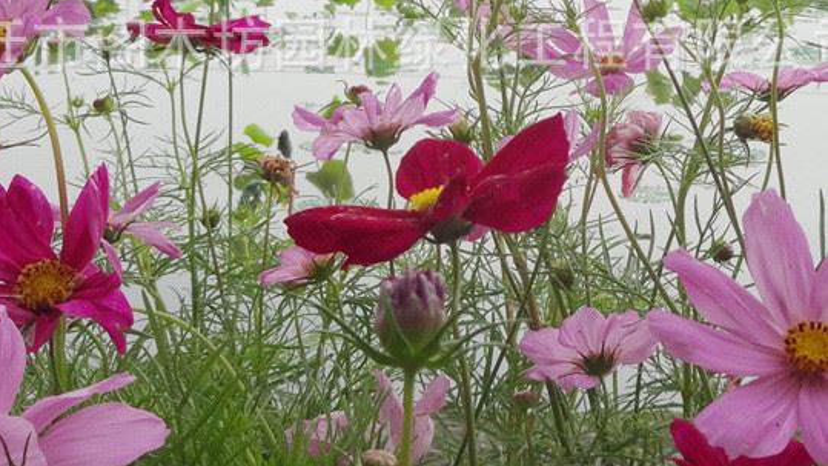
> What width must the gripper clear to close on the yellow flower center seen at 45,285?
0.018 m
> Please work out how wide the flower bud seen at 410,314 is.
0.016 m
> what length is the red cosmos flower seen at 446,197
0.074 m
> What's the span of the flower bud seen at 410,314 along its longest direction?
0.023 m
> Tell me how long the red flower petal seen at 357,231 is, end to end.
0.036 m
